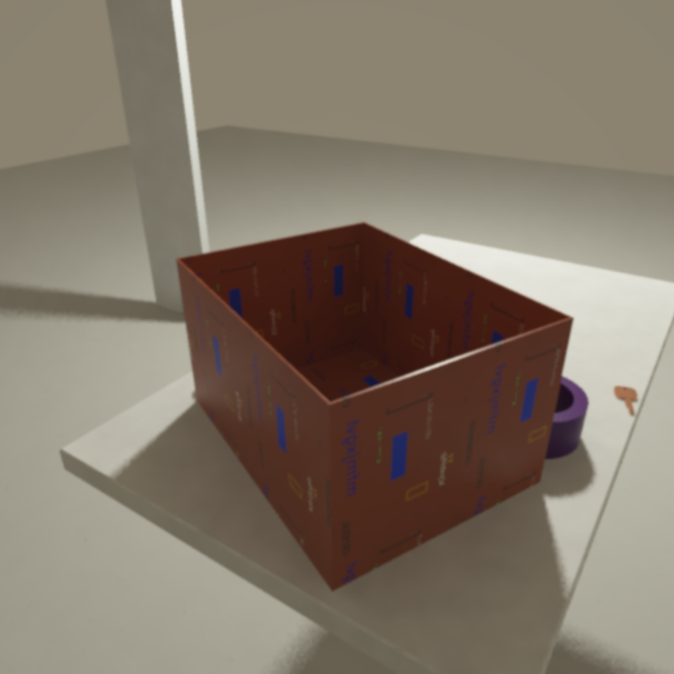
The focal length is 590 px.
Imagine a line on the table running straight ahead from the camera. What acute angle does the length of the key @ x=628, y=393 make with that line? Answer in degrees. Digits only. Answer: 15
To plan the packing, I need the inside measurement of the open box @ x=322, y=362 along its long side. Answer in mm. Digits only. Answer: 314
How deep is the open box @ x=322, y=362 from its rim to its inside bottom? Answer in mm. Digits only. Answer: 180
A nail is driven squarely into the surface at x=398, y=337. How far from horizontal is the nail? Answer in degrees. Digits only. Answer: 0
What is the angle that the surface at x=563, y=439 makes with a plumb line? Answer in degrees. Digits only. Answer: 0
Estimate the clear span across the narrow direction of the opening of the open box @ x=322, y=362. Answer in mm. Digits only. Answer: 237
